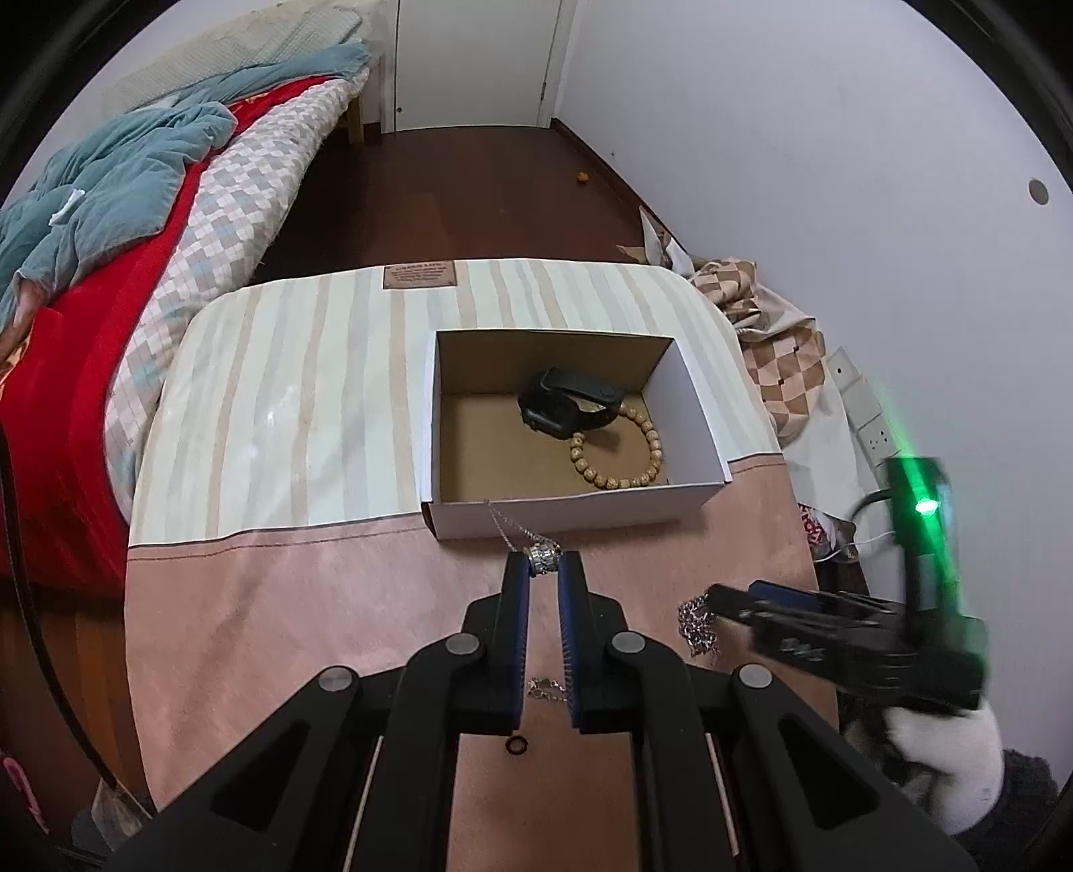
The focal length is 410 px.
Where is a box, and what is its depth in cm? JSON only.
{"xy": [482, 455], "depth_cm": 29.7}
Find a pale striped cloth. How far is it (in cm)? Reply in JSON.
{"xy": [288, 419], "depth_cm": 28.3}
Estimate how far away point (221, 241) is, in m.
0.370
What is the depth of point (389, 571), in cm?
24.8
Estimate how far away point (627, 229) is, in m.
1.325
